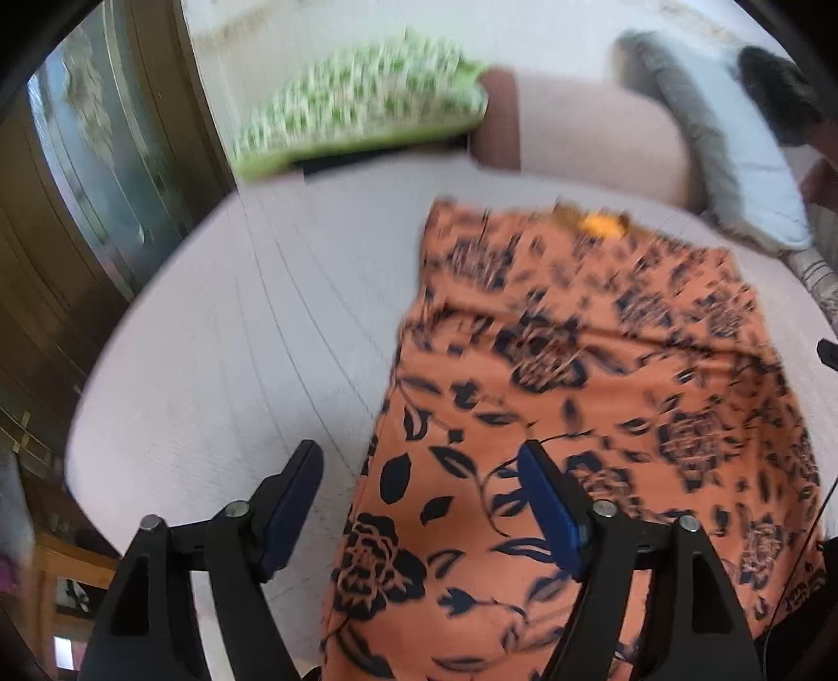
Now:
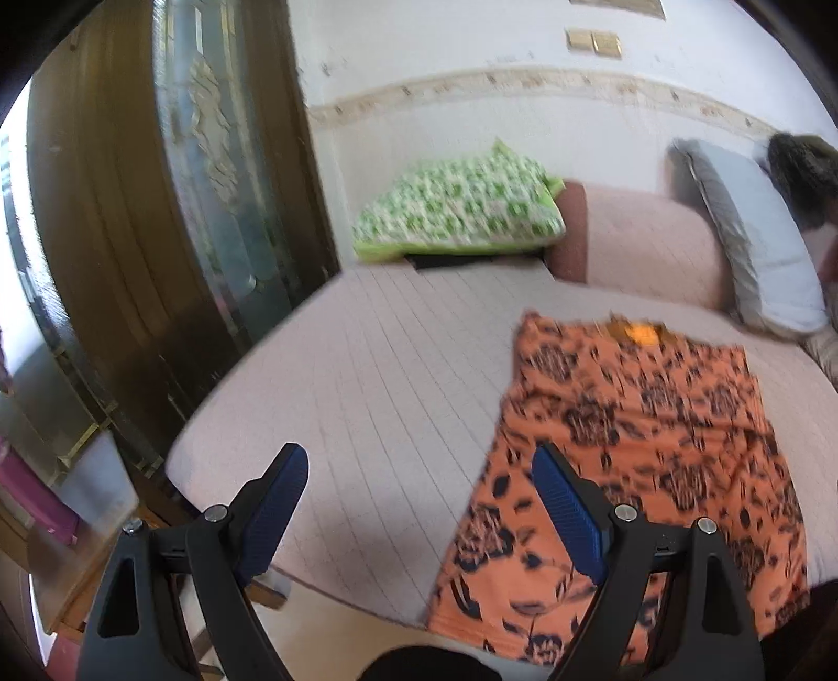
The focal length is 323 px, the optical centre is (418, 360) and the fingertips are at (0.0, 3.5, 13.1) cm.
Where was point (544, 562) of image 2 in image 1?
[479, 602]
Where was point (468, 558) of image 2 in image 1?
[355, 599]
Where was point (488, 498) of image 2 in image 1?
[376, 503]
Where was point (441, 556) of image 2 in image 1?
[321, 594]
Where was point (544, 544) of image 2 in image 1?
[476, 572]
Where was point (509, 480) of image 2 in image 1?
[410, 466]
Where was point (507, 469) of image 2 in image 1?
[405, 447]
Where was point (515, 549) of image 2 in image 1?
[427, 586]
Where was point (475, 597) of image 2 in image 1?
[379, 651]
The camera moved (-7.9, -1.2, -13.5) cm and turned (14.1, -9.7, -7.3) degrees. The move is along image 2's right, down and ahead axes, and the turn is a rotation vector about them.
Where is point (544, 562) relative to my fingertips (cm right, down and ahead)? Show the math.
Match in image 1: (479, 602)
Lens distortion: large, but it mostly cancels out here
With the camera's turn undone = (479, 602) rotated by (-14.1, 9.7, 7.3) degrees = (516, 789)
Shift in y = 789 - 562 = 227 px
Pixels from centre = 789 - 360 = 429 px
Depth = (focal length * move down - pixels from centre * move ahead) / shift = (323 * (-1.2) - 429 * (-13.5)) / 227 = (-387.6 - (-5791.5)) / 227 = 5403.9 / 227 = 23.8 cm
Right of the camera ~ 11.6 cm
Down from the camera ~ 18.6 cm
From the fingertips = (right, down, depth) - fingertips = (11.6, 18.6, 23.8) - (0.0, 3.5, 13.1) = (11.6, 15.1, 10.7) cm
Would the fingertips close on that exact spot? no
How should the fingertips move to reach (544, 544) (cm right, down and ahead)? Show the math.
Match in image 1: (476, 572)
Lens distortion: large, but it mostly cancels out here
With the camera's turn undone = (476, 572) rotated by (-14.1, 9.7, 7.3) degrees = (515, 738)
Shift in y = 738 - 544 = 194 px
Pixels from centre = 738 - 360 = 378 px
Depth = (focal length * move down - pixels from centre * move ahead) / shift = (323 * (-1.2) - 378 * (-13.5)) / 194 = (-387.6 - (-5103)) / 194 = 4715.4 / 194 = 24.3 cm
Right of the camera ~ 11.4 cm
Down from the camera ~ 16.7 cm
From the fingertips = (right, down, depth) - fingertips = (11.4, 16.7, 24.3) - (0.0, 3.5, 13.1) = (11.4, 13.2, 11.2) cm
Would the fingertips close on that exact spot? no
